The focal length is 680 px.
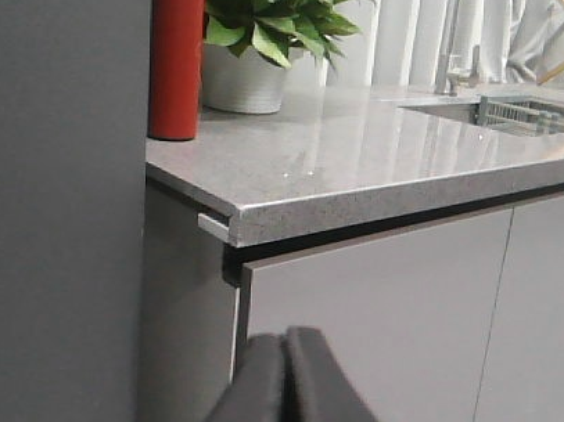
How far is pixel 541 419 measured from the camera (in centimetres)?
125.8

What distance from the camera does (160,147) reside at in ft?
2.747

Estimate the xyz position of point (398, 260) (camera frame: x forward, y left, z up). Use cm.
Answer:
(83.1, -14.3, -6.1)

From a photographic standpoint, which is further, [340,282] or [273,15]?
[273,15]

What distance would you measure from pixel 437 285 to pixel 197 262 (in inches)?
13.79

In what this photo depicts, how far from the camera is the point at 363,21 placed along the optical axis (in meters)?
1.601

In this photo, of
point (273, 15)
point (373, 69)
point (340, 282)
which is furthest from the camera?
point (373, 69)

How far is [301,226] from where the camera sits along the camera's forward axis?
27.54 inches

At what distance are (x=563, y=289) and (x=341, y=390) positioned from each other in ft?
3.841

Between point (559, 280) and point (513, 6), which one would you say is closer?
point (559, 280)

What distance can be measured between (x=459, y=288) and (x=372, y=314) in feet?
0.591

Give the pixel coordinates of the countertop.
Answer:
(392,162)

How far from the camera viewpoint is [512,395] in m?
1.150

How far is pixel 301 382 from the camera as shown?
94 millimetres

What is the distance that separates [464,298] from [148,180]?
1.575ft

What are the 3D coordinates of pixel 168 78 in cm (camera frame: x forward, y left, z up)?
(83.9, 14.1, 16.5)

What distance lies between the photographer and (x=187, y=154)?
0.820 meters

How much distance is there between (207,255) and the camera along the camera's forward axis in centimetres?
70.8
